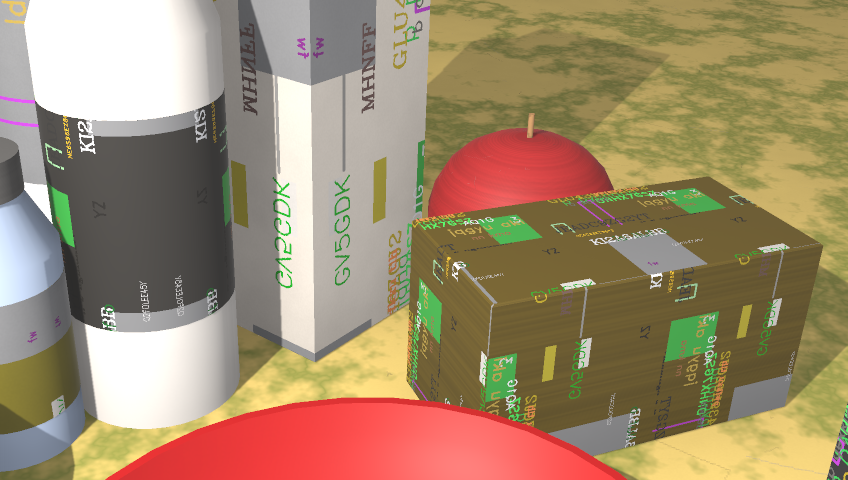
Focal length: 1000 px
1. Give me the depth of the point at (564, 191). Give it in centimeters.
Roughly 39.3 cm from the viewpoint.
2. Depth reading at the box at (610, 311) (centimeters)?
Somewhere near 32.1 cm.
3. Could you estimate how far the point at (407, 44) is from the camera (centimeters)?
It's 38.0 cm away.
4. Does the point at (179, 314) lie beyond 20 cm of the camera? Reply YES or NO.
YES
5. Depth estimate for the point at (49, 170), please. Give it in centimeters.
Roughly 32.0 cm.
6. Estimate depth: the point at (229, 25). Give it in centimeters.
35.7 cm.
